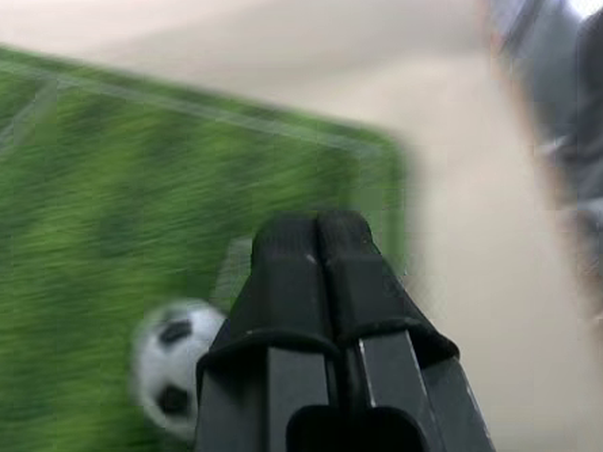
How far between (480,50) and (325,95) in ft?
0.272

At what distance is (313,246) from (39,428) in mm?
63

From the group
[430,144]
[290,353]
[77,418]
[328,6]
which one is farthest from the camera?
[328,6]

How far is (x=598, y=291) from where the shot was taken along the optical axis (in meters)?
0.141

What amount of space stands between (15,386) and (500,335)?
0.106m

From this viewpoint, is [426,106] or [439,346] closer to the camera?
[439,346]

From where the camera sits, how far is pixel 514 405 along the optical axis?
0.115 m

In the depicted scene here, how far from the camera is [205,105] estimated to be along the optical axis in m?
0.177

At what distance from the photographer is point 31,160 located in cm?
14.9

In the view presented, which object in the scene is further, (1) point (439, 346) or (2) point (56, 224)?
(2) point (56, 224)

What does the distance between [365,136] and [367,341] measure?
11.8 cm

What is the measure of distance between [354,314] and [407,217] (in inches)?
3.36

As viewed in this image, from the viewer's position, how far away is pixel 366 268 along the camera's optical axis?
78mm

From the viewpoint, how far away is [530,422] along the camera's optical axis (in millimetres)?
113

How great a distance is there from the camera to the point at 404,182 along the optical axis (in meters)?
0.161

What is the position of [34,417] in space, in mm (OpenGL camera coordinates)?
(-51, -37, -99)

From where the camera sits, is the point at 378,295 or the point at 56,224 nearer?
the point at 378,295

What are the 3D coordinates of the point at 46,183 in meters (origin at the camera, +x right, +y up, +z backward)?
(-0.070, 0.012, -0.143)

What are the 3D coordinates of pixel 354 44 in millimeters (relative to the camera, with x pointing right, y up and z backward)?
(22, 75, -221)

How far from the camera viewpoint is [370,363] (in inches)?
2.50

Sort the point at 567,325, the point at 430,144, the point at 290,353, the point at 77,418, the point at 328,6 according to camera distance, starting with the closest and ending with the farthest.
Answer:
the point at 290,353 < the point at 77,418 < the point at 567,325 < the point at 430,144 < the point at 328,6

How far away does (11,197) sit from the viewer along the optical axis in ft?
0.454

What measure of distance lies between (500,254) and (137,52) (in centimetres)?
14.5
